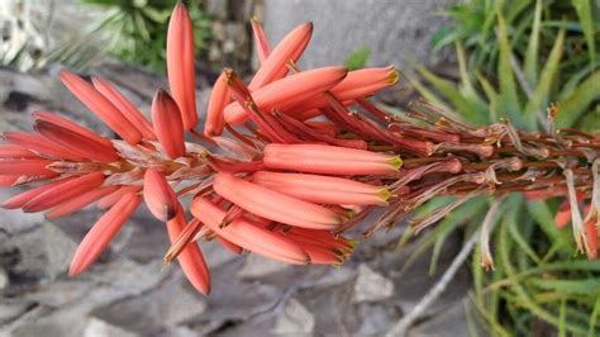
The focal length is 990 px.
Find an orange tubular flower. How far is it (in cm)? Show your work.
Position in the image: (323, 189)
Edges: (252, 178), (389, 197)
Span in the image = √((389 - 252)² + (197 - 178)²) = 138 px
True span ≈ 3.4 cm
Depth = focal length · true span / span in the image = 990 · 3.4 / 138 = 24.4 cm
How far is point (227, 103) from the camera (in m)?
0.260
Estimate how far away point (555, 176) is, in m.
0.301
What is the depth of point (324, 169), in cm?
24.6
